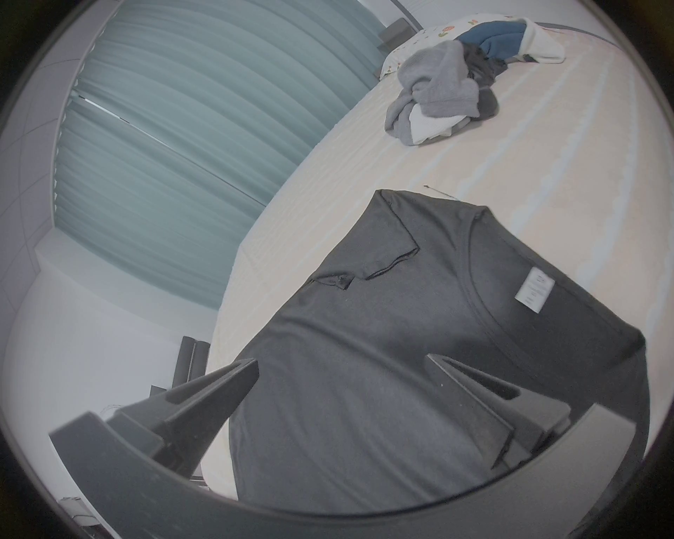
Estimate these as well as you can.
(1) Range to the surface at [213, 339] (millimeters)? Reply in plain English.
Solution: Along the camera's viewing axis, the surface at [213, 339] is 756 mm out.
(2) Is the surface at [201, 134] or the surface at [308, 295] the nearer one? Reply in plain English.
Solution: Depth-wise, of the surface at [201, 134] and the surface at [308, 295], the nearer is the surface at [308, 295].
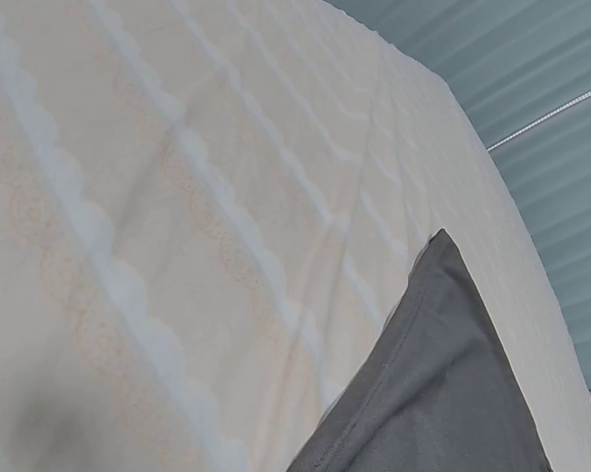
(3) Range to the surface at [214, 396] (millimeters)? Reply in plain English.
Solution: Along the camera's viewing axis, the surface at [214, 396] is 131 mm out.
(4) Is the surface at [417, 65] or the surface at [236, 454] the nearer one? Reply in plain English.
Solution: Depth-wise, of the surface at [417, 65] and the surface at [236, 454], the nearer is the surface at [236, 454].
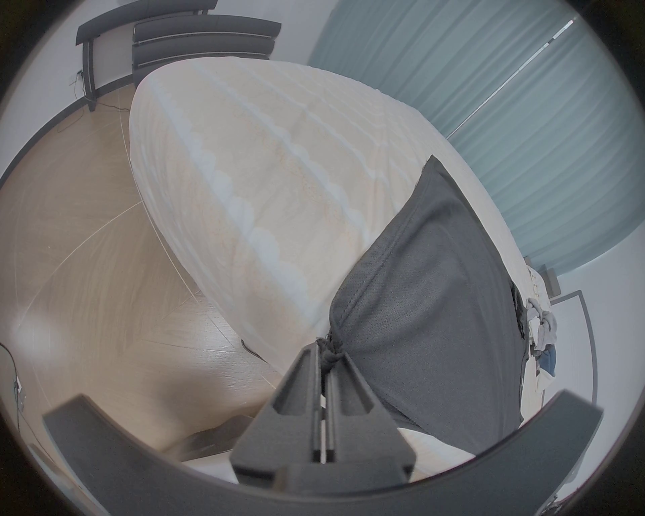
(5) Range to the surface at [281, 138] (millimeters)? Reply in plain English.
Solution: Along the camera's viewing axis, the surface at [281, 138] is 142 mm out.
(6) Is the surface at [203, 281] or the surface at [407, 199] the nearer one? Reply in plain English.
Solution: Depth-wise, of the surface at [203, 281] and the surface at [407, 199], the nearer is the surface at [203, 281].
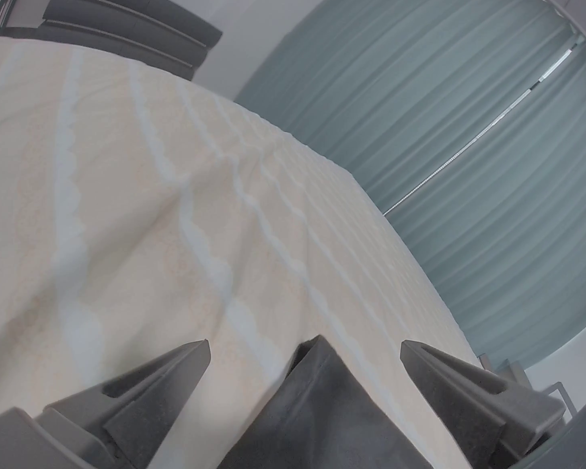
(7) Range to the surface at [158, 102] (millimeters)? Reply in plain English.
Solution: Along the camera's viewing axis, the surface at [158, 102] is 192 mm out.
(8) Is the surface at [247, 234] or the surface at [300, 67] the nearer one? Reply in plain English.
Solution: Depth-wise, of the surface at [247, 234] and the surface at [300, 67], the nearer is the surface at [247, 234].
